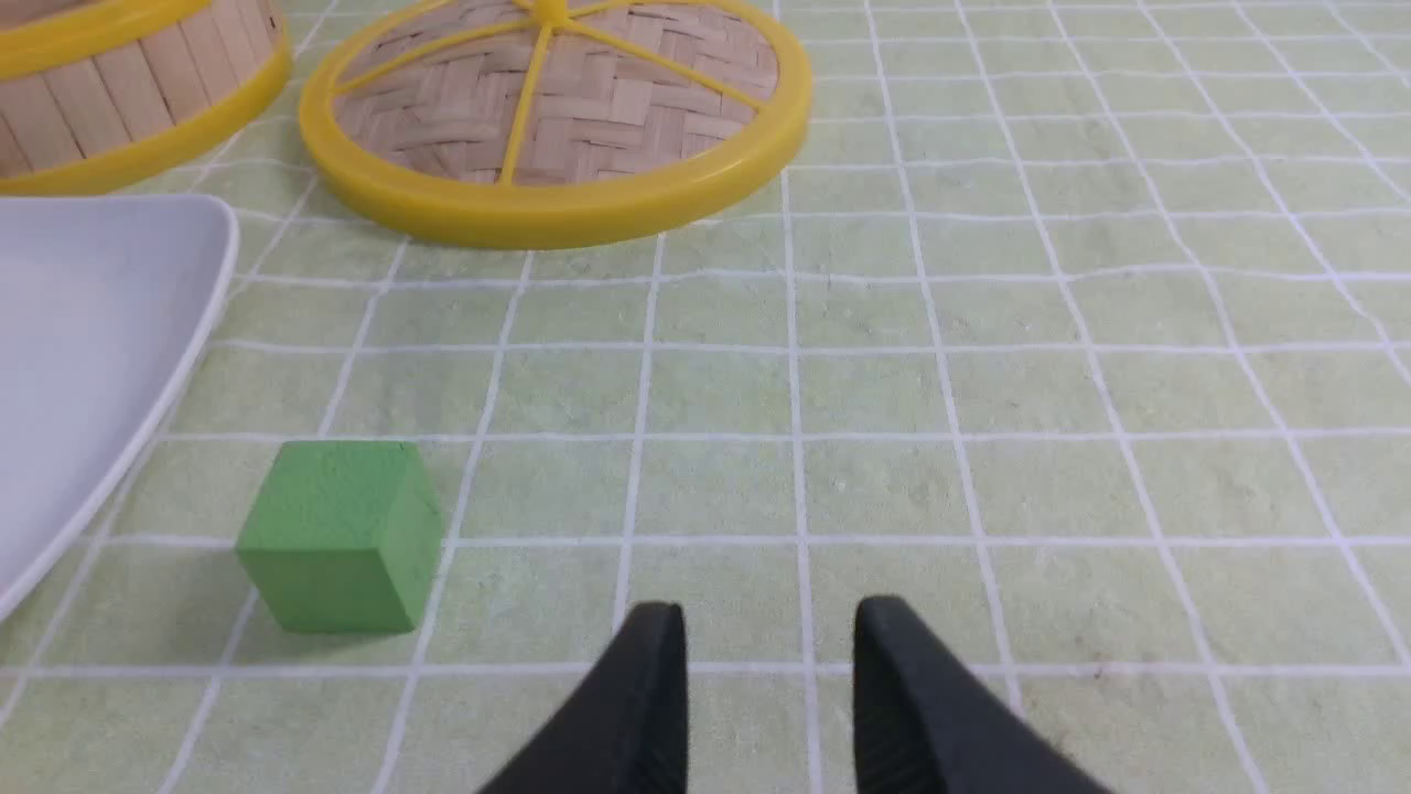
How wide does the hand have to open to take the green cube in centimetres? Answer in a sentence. For the green cube, the width is 5.0 centimetres.
